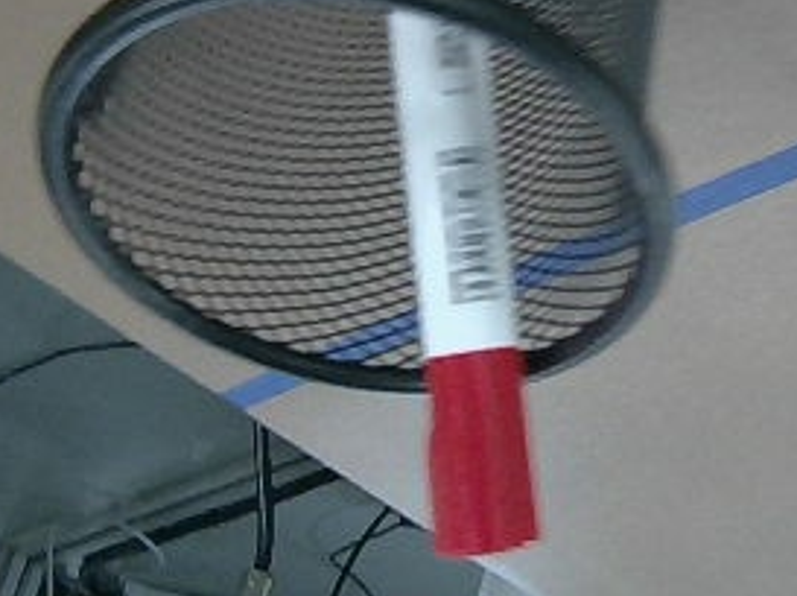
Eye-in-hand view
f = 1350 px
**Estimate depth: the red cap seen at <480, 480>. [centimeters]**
21 centimeters.

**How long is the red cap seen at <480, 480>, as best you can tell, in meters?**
It measures roughly 0.03 meters.

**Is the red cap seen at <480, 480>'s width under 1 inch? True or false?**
true

